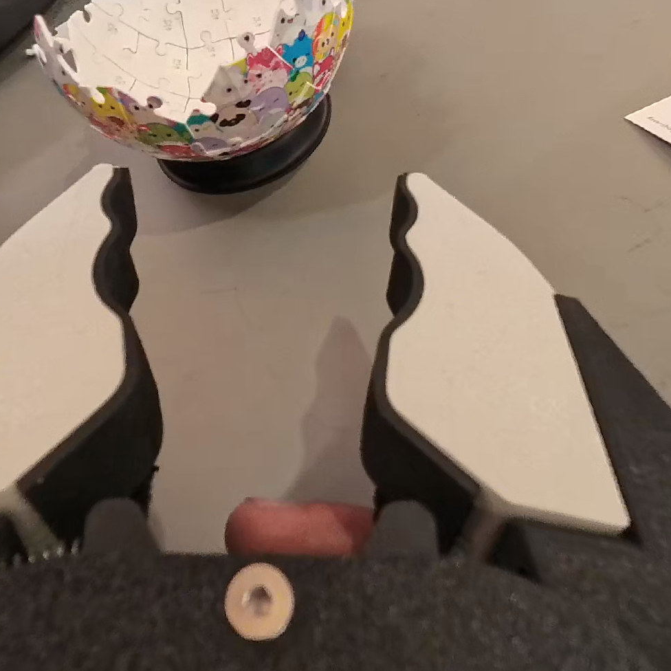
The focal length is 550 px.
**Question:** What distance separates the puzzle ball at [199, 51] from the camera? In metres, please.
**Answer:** roughly 0.257 metres

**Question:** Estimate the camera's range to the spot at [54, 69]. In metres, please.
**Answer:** roughly 0.171 metres

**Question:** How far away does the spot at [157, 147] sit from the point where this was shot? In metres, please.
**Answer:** roughly 0.193 metres

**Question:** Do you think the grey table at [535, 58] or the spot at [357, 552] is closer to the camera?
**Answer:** the spot at [357, 552]

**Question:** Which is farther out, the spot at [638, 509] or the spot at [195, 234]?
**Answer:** the spot at [195, 234]

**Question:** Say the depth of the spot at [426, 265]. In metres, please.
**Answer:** roughly 0.098 metres

